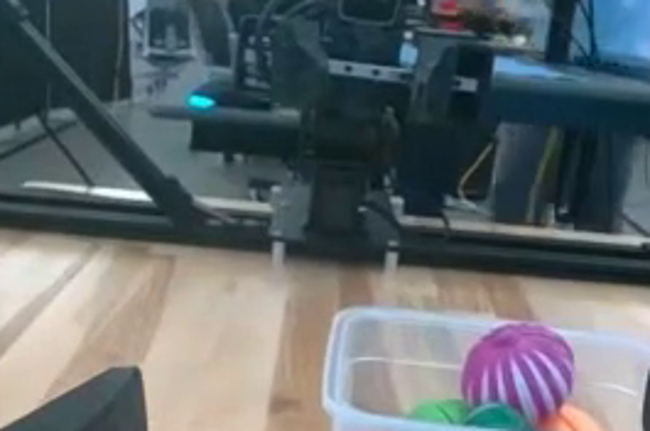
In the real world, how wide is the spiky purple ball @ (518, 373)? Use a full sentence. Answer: The spiky purple ball @ (518, 373) is approximately 5.0 cm in width.
